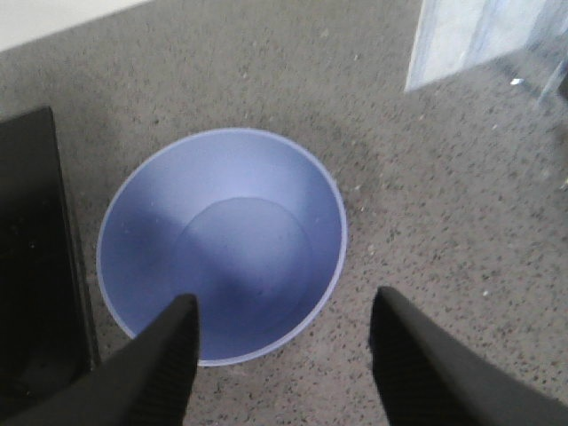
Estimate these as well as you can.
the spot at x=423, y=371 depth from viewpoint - 3 inches
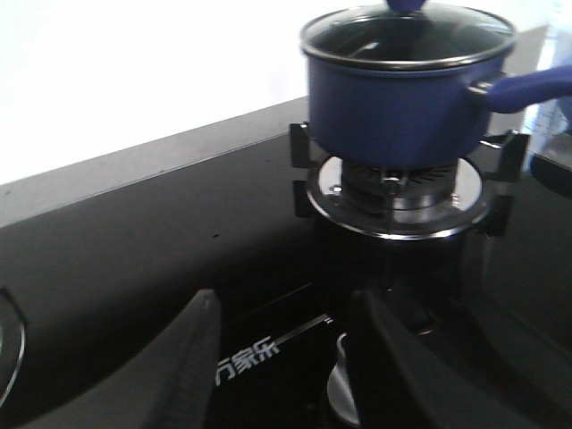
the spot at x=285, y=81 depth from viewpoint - 25 inches
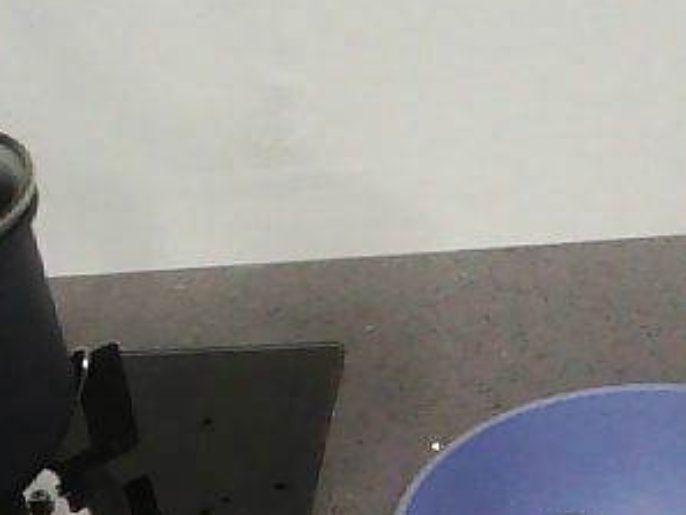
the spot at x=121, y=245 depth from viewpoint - 25 inches
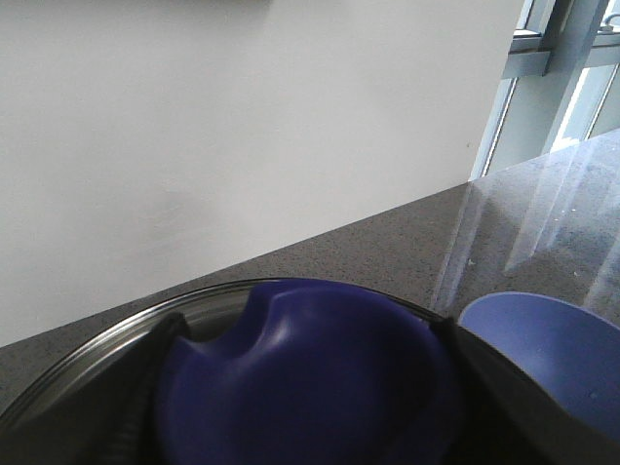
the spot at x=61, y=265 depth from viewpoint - 14 inches
